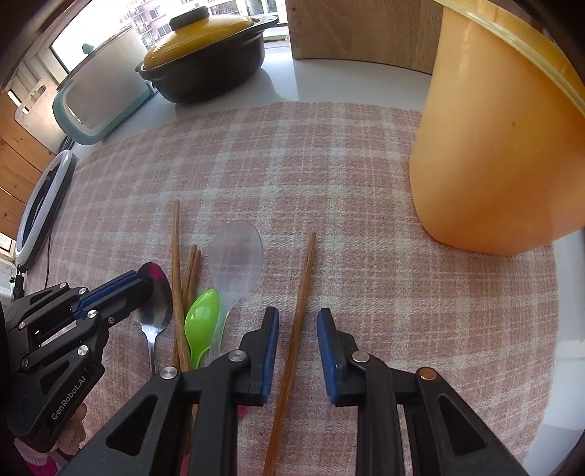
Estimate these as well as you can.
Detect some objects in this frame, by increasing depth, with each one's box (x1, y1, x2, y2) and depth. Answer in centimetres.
wooden chopstick: [263, 232, 316, 476], 11.3 cm
green plastic spoon: [184, 288, 220, 369], 12.8 cm
wooden chopstick: [171, 200, 190, 372], 12.8 cm
wooden chopstick: [185, 249, 201, 312], 14.1 cm
wooden chopstick: [182, 245, 197, 315], 14.5 cm
clear plastic spoon: [208, 220, 263, 362], 14.6 cm

